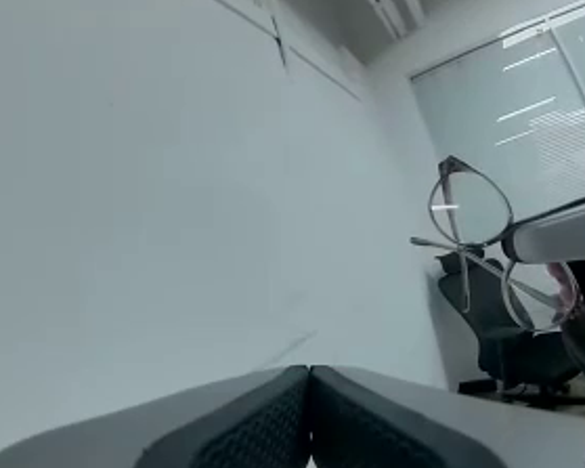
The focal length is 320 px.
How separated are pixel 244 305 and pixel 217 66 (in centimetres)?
60.3

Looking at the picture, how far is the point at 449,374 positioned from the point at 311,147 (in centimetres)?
158.7

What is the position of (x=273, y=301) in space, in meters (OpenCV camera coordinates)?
(-0.043, 0.151, 0.706)

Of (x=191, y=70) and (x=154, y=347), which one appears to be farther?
(x=191, y=70)

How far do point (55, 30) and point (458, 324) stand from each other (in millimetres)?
2219

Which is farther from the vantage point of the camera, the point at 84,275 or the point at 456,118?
the point at 456,118

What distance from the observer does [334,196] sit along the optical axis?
1.09m

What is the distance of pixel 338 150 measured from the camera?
123.2 centimetres

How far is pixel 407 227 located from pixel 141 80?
1.54 meters

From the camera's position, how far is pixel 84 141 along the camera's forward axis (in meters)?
0.44

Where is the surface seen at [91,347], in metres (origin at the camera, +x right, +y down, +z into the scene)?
(-0.272, 0.156, 0.382)

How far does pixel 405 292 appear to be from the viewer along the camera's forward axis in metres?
1.43

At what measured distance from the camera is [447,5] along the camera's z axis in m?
1.76

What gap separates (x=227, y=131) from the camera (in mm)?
729

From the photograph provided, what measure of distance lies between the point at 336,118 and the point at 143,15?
0.91m

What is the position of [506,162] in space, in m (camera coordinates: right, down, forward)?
(1.331, -0.432, 1.693)

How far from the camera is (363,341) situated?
98.5 centimetres

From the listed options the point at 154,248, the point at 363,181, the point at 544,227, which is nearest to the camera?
the point at 544,227

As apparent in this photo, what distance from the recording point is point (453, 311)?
184.7 cm

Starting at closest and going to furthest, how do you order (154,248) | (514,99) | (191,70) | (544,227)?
(544,227) → (154,248) → (191,70) → (514,99)

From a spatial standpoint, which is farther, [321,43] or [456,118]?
[456,118]

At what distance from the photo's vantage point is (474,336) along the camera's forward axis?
1.77 metres

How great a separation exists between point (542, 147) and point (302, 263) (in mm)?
1757
